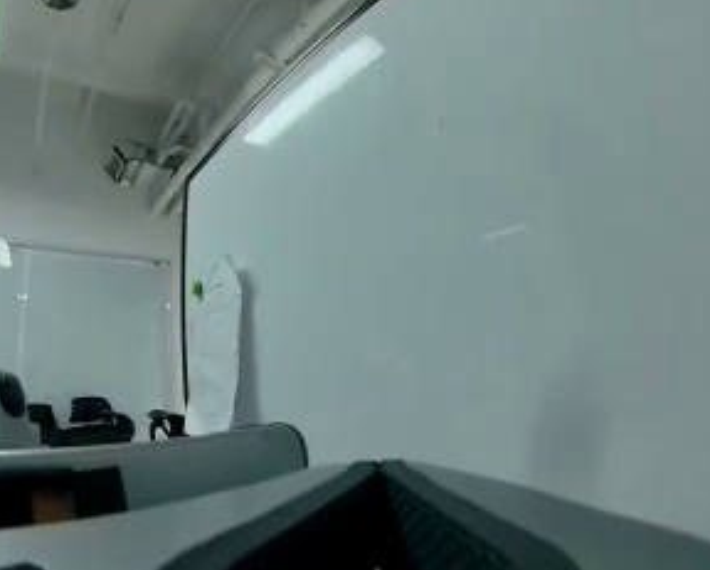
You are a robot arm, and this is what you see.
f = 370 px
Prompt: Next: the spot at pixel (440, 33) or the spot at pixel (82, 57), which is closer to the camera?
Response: the spot at pixel (440, 33)

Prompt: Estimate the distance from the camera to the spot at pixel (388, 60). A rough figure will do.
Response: 0.4 metres

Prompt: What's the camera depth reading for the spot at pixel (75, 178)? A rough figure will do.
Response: 2.7 metres

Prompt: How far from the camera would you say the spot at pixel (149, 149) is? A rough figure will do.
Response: 2.9 metres

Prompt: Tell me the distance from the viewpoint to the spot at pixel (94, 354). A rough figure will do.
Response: 2.6 metres

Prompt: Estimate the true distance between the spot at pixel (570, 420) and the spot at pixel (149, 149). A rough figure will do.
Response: 3.6 metres

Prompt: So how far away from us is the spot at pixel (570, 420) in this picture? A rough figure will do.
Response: 0.2 metres

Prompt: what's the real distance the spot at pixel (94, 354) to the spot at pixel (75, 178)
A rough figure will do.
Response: 1.5 metres

